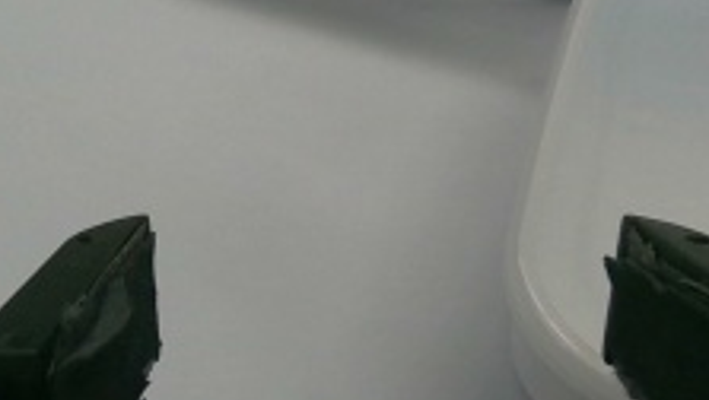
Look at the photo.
> Along the viewing direction, how far away is the spot at pixel x=427, y=61?
Roughly 9.5 inches
> Along the viewing direction, how far away is the spot at pixel x=468, y=214?
Roughly 8.3 inches
> Along the viewing direction, how far away is the spot at pixel x=548, y=271?
Roughly 5.5 inches
> Along the viewing direction, how far away is the spot at pixel x=542, y=87?
Roughly 9.0 inches
> Along the viewing direction, how far away is the spot at pixel x=411, y=169?
Roughly 8.7 inches
> Along the viewing direction, how far away is the spot at pixel x=125, y=185?
Roughly 9.3 inches
> Range to the spot at pixel x=65, y=7?
Roughly 11.1 inches
